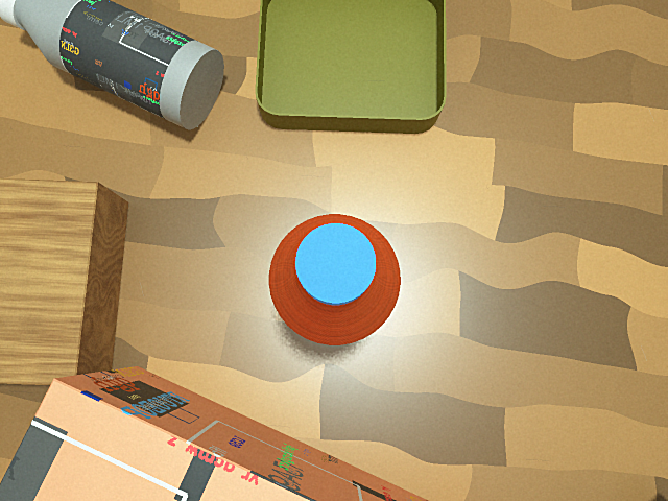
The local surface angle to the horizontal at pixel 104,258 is 90 degrees.
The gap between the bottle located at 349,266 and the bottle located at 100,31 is 12.1 centimeters.
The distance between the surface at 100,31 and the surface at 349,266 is 25.5 centimeters.
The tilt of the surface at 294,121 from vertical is 0 degrees.
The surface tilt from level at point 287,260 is 62 degrees.
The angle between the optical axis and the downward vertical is 9 degrees.
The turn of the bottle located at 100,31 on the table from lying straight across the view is 26 degrees.
